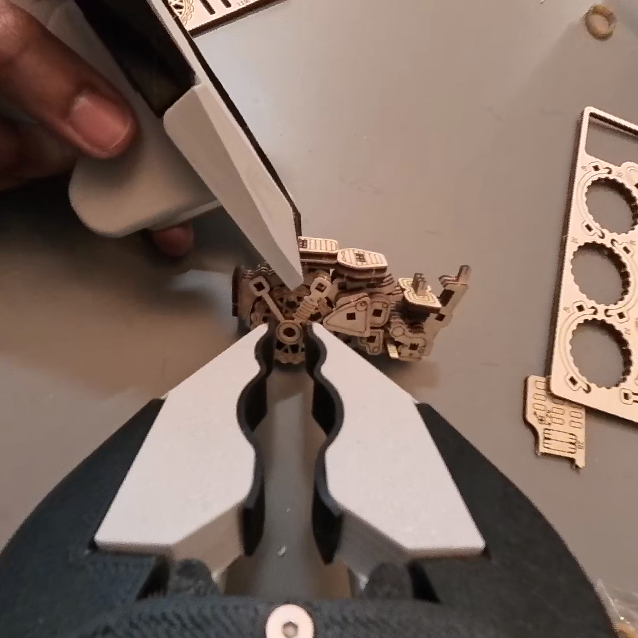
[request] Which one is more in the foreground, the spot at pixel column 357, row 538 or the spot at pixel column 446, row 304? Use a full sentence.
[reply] Checking the spot at pixel column 357, row 538 against the spot at pixel column 446, row 304, the one with less depth is the spot at pixel column 357, row 538.
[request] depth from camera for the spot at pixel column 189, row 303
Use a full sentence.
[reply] Measured from the camera, the spot at pixel column 189, row 303 is 0.169 m away.
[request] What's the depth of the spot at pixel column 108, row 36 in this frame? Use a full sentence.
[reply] Measured from the camera, the spot at pixel column 108, row 36 is 0.100 m away.
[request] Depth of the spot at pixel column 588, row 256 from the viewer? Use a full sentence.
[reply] Looking through the camera, the spot at pixel column 588, row 256 is about 0.216 m away.
